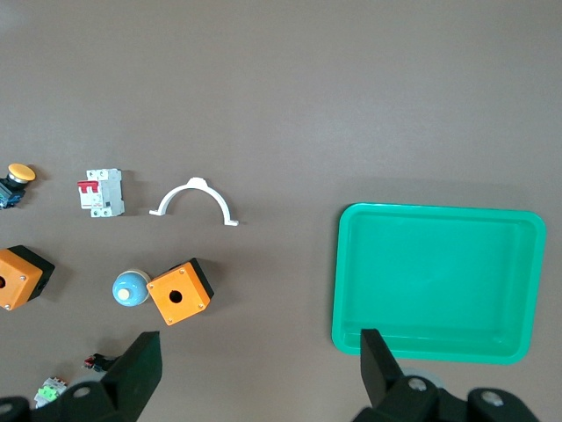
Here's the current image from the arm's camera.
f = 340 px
the point at (439, 214) distance from viewpoint (centimetres): 55
sensor-to-point at (221, 113) distance (centimetres): 56
camera range to the point at (59, 113) (centimetres): 58
the point at (59, 113)–the point at (89, 190) distance (centimetres): 16
distance from camera to the point at (219, 93) (centimetres): 56
